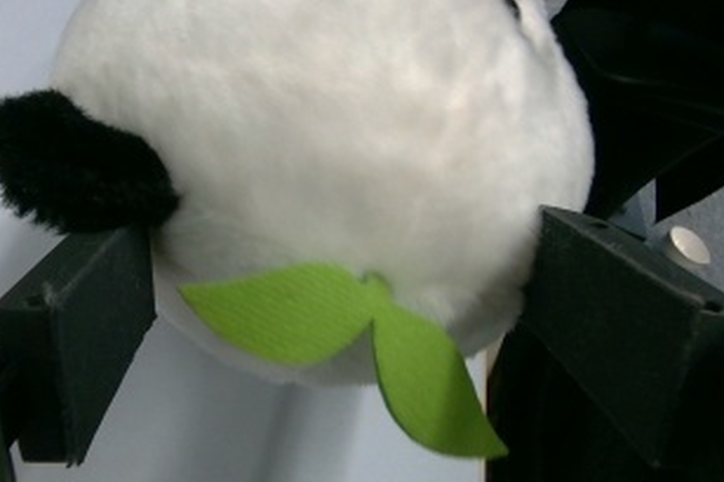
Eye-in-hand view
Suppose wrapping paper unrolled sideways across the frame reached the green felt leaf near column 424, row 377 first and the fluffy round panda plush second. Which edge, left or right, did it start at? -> right
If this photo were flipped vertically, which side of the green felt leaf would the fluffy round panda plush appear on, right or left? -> left
